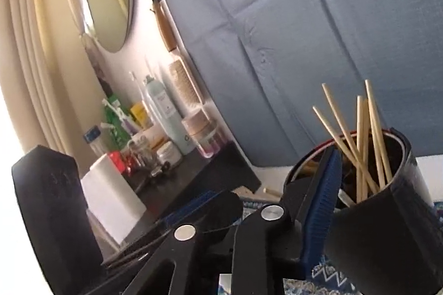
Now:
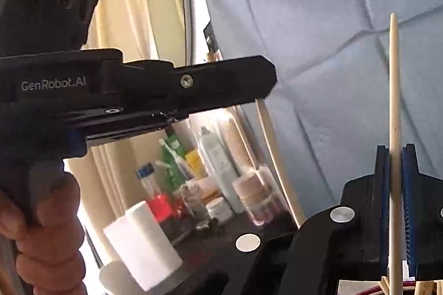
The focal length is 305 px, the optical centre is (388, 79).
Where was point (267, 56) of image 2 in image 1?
out of view
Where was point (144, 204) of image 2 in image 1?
[105, 157]
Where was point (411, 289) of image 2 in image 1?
[351, 140]
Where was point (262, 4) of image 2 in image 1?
out of view
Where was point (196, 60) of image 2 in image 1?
[138, 12]
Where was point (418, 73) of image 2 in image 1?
out of view
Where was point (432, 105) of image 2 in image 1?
[353, 21]
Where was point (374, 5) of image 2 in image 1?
out of view
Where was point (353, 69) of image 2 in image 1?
out of view
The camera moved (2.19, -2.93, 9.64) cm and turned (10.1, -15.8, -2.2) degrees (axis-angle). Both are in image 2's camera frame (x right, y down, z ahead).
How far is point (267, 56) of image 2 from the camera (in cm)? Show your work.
In image 1: out of view, so can't triangulate
Depth by eye ≈ 42.5 cm
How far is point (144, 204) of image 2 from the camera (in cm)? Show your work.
In image 1: (105, 157)
Lens distortion: too large to triangulate
Depth by eye ≈ 41.2 cm
